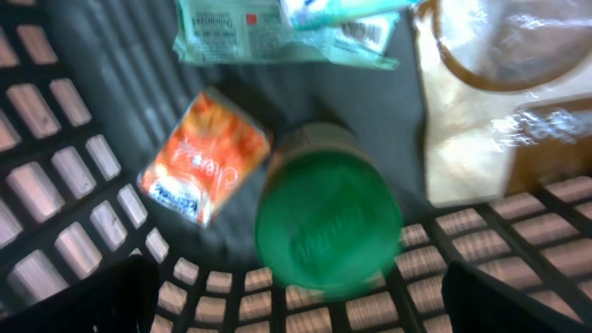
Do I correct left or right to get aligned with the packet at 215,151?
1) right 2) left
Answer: 2
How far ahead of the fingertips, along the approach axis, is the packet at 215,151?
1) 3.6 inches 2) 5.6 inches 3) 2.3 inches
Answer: 1
